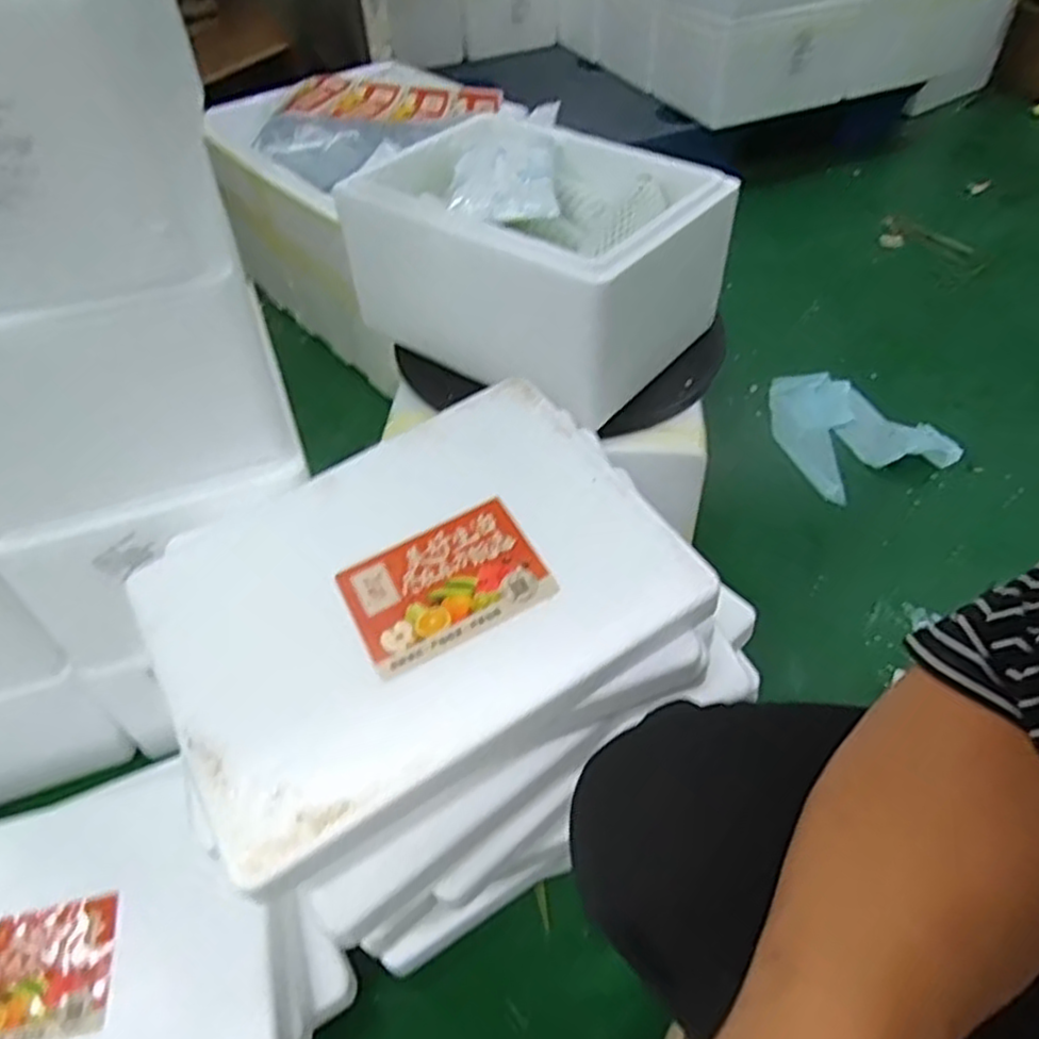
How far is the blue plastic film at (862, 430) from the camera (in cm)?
119.0
